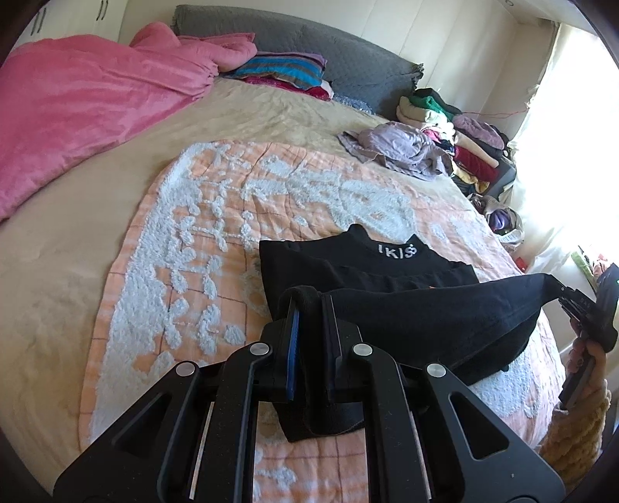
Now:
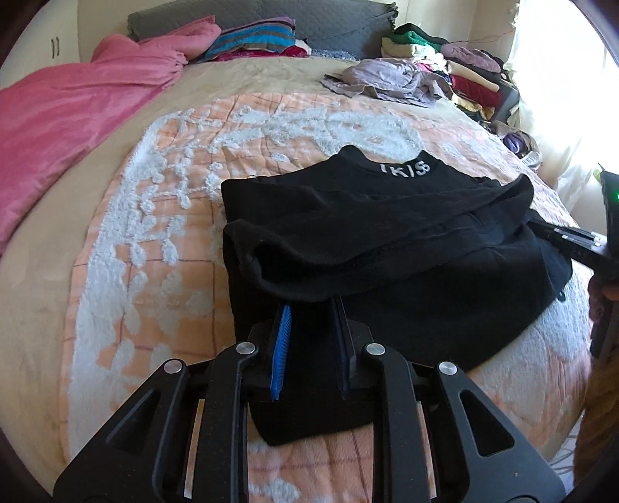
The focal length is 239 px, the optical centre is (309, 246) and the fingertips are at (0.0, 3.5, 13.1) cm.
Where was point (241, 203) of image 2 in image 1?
[276, 266]
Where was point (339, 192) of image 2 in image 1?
[348, 268]
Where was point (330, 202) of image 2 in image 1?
[342, 276]
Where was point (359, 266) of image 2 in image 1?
[353, 318]
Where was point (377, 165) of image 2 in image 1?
[376, 245]
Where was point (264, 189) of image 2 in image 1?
[293, 255]
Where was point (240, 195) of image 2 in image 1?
[274, 258]
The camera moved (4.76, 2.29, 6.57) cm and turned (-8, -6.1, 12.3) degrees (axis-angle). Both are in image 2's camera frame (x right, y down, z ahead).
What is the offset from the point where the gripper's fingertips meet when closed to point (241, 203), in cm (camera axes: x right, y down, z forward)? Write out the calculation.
Match in image 1: (276, 266)
Lens distortion: small
Corrected for the turn = (276, 266) rotated by (8, 6.1, -12.3) degrees = (303, 237)
Disparity in x = 303 − 241 = 62 px
Pixels from centre = 303 − 309 = -6 px
Depth = (focal length × move right − pixels from centre × move ahead) ÷ disparity = (239 × 4.76 − (-6) × 6.57) ÷ 62 = (1137.64 − (-39.42)) ÷ 62 = 1177.06 ÷ 62 = 19.0 cm
Right of the camera ≈ -5.6 cm
Down from the camera ≈ -3.6 cm
Offset = (right, down, depth) − fingertips = (-5.6, -3.6, 19.0) − (0.0, 3.5, 13.1) = (-5.6, -7.1, 5.9) cm
Between the fingers? no
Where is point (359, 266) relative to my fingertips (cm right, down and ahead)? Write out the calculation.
Match in image 1: (353, 318)
Lens distortion: too large to triangulate
Depth ≈ 14.3 cm
Right of the camera = (x − centre x) × depth ÷ focal length = (359 − 309) × 14.3 ÷ 239 = 3.0 cm
Down from the camera = (y − centre y) × depth ÷ focal length = (266 − 246) × 14.3 ÷ 239 = 1.2 cm
Offset = (right, down, depth) − fingertips = (3.0, 1.2, 14.3) − (0.0, 3.5, 13.1) = (3.0, -2.3, 1.2) cm
Between the fingers? no
